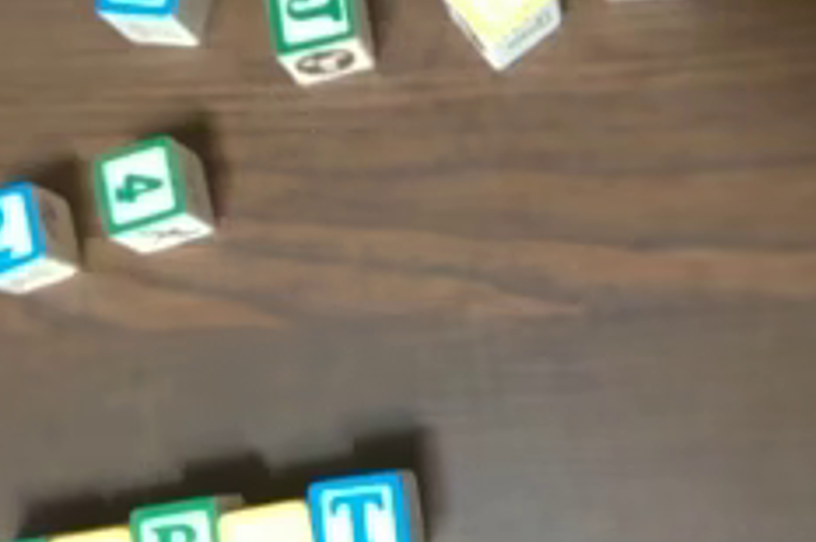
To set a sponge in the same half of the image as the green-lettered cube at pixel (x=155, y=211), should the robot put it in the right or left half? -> Left
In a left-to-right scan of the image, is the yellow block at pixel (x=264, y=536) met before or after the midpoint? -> Before
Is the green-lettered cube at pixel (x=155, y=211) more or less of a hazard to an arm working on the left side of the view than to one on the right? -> More
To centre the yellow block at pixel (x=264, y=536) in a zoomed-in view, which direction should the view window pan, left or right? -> Left
